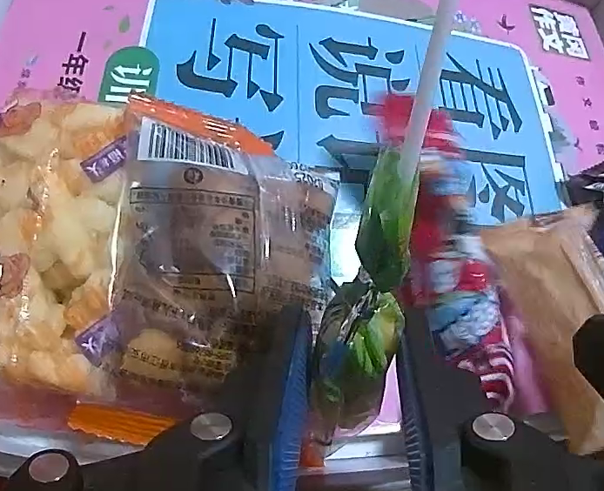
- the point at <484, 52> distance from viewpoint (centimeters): 21
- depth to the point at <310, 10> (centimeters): 20
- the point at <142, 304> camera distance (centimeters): 12
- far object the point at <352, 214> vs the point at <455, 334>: point at <352, 214>
